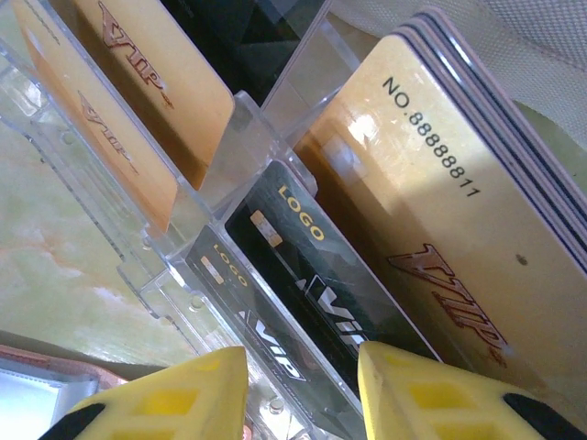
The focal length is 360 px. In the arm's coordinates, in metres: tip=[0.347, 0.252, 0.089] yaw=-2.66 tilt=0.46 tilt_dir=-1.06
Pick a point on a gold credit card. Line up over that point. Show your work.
Gold credit card: at (415, 188)
Going straight down, the gripper lands at: (303, 348)
Offset right in the image ≈ 0.024 m
Offset up in the image ≈ 0.041 m
Image right, in the arm's axes = (cos(yaw), sin(yaw)) = (cos(-2.66), sin(-2.66)) = (-0.886, -0.463)
Image up, in the arm's axes = (-sin(yaw), cos(yaw)) = (0.463, -0.886)
Move = offset right · image right + offset up · image up = 0.024 · (-0.886, -0.463) + 0.041 · (0.463, -0.886) = (-0.002, -0.047) m
New position = tip + move = (0.347, 0.252) + (-0.002, -0.047) = (0.345, 0.205) m
Distance to move = √((-0.002)² + (-0.047)²) = 0.047 m
Already lined up (within 0.02 m)? 0.047 ≥ 0.02, so no
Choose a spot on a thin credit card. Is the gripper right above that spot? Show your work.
Thin credit card: at (304, 258)
Going straight down, the gripper lands at: (303, 348)
Offset right in the image ≈ 0.001 m
Offset up in the image ≈ 0.026 m
Image right, in the arm's axes = (cos(yaw), sin(yaw)) = (cos(-2.66), sin(-2.66)) = (-0.886, -0.463)
Image up, in the arm's axes = (-sin(yaw), cos(yaw)) = (0.463, -0.886)
Move = offset right · image right + offset up · image up = 0.001 · (-0.886, -0.463) + 0.026 · (0.463, -0.886) = (0.011, -0.023) m
New position = tip + move = (0.347, 0.252) + (0.011, -0.023) = (0.358, 0.229) m
Distance to move = √(0.011² + (-0.023)²) = 0.025 m
Lined up (within 0.02 m)? 0.025 ≥ 0.02, so no
